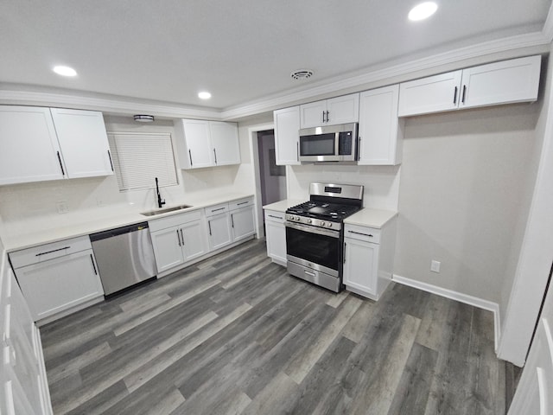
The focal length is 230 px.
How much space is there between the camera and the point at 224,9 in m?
1.30

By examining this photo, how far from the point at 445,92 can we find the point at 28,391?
3.55 metres

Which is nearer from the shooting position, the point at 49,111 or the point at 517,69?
the point at 517,69

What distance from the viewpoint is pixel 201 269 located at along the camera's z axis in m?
3.49

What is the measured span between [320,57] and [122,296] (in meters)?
3.51

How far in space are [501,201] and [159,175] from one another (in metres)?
4.31

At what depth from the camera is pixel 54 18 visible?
128 centimetres

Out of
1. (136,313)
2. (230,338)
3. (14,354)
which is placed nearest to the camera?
(14,354)

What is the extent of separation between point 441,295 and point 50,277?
4.28 meters

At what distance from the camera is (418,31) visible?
5.36ft

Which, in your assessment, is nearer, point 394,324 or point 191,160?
point 394,324

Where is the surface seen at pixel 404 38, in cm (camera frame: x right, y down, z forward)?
(97, -128, 173)

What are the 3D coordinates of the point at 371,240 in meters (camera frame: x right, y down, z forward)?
(0.99, 0.35, 2.39)

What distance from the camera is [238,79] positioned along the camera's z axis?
8.17 ft

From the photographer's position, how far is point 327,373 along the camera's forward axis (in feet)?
5.82

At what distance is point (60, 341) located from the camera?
7.29 feet

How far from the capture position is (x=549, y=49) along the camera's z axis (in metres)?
1.62

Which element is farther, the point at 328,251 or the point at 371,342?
the point at 328,251

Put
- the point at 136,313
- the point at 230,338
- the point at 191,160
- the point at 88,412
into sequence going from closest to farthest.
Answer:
the point at 88,412 < the point at 230,338 < the point at 136,313 < the point at 191,160

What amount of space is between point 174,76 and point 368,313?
3.13 m

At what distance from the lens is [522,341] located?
1.69 m

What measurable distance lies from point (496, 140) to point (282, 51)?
6.77 ft

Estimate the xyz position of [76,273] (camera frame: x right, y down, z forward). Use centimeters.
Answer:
(-225, 74, 256)
